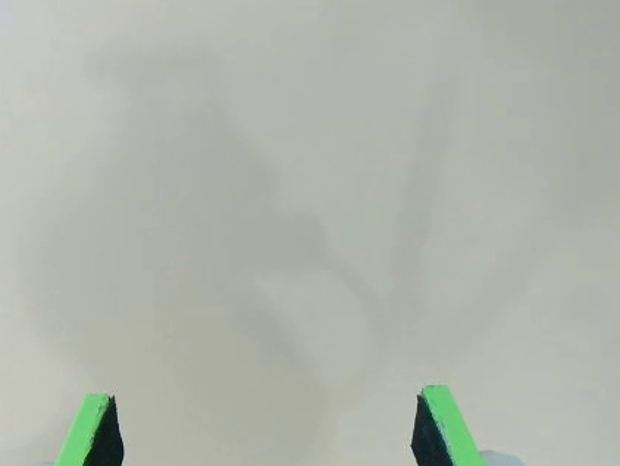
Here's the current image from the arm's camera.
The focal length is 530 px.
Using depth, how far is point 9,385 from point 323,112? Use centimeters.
27.4 centimeters
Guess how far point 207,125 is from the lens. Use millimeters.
324 millimeters
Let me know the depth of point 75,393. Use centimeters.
30.9 centimeters
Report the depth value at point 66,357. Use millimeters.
310 millimeters
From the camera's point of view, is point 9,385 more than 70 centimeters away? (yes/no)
No
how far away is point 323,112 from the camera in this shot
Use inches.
12.9 inches
